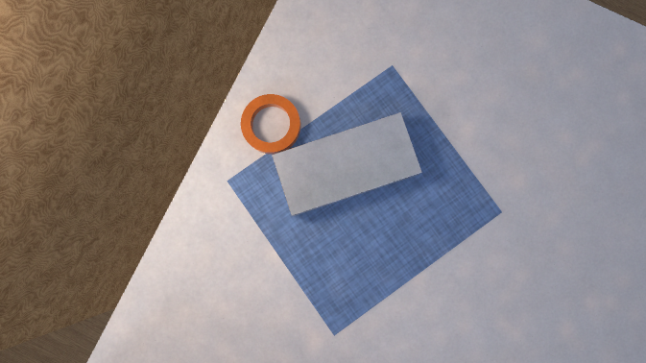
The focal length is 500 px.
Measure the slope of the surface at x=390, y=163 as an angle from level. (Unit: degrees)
0
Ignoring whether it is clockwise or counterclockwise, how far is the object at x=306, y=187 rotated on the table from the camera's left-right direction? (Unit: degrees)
18
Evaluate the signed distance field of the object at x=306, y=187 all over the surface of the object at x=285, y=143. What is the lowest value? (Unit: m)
0.007
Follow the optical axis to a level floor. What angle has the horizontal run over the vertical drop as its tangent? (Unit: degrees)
5
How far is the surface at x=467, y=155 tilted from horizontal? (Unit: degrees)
1
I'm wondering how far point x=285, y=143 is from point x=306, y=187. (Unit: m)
0.099
